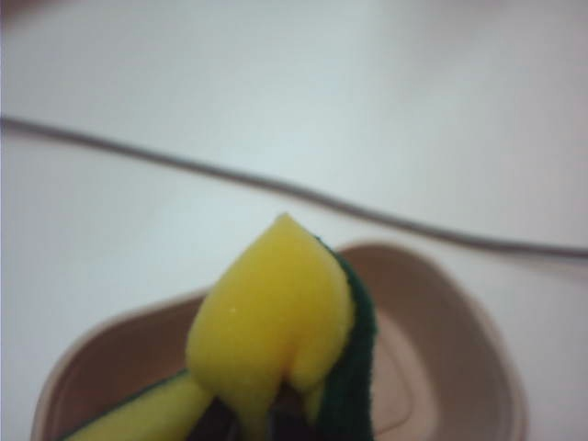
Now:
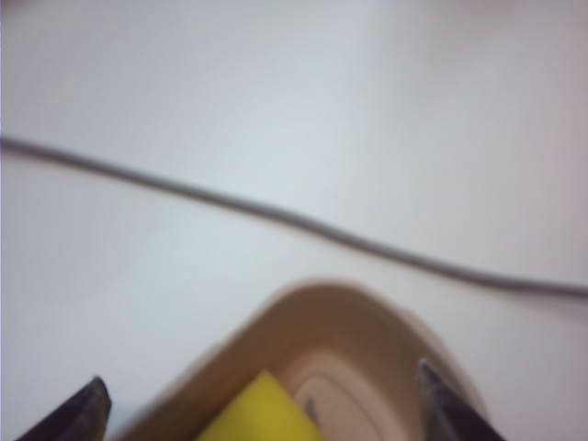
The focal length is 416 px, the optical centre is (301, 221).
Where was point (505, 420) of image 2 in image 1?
hidden
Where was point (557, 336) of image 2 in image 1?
[547, 293]
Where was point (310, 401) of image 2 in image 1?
hidden
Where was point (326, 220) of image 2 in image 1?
[326, 190]
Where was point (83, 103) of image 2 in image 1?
[94, 87]
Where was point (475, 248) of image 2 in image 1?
[468, 214]
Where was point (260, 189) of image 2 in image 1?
[263, 163]
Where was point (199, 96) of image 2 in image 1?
[204, 78]
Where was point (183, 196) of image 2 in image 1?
[191, 170]
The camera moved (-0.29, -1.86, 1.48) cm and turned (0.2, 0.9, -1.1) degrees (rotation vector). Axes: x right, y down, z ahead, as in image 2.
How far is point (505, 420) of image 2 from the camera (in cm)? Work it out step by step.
In image 1: hidden, so can't triangulate
Estimated depth ≈ 21.3 cm
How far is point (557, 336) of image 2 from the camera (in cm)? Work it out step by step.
In image 1: (547, 293)
Lens distortion: small
Without the rotation = (547, 293) rotated by (-0.2, -0.9, 1.1) degrees = (537, 298)
Shift in y = 298 - 336 = -38 px
Pixels from centre = 298 - 221 = 77 px
Depth = (focal length × move down - pixels from centre × move ahead) / shift = (416 × (-1.86) - 77 × 1.48) / (-38) = (-773.76 - 113.96) / (-38) = -887.72 / (-38) = 23.4 cm
